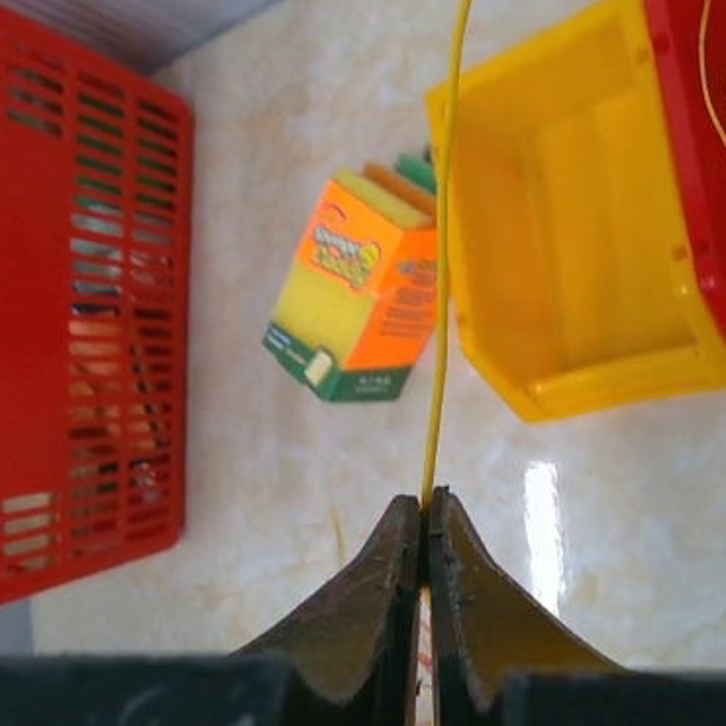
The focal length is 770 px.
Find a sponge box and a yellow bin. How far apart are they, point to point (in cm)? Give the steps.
Sponge box: at (354, 318), depth ≈ 44.6 cm
Yellow bin: at (579, 305), depth ≈ 43.1 cm
Offset across the image ≈ 12.8 cm
Depth offset = 44.6 − 43.1 = 1.5 cm
Straight-line distance = √(offset across the image² + depth offset²) = √(12.8² + 1.5²) = 12.9 cm
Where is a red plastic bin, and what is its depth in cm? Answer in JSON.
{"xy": [22, 432], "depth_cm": 52.6}
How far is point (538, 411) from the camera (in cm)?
40.8
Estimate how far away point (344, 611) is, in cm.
8.8
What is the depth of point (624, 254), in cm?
41.5
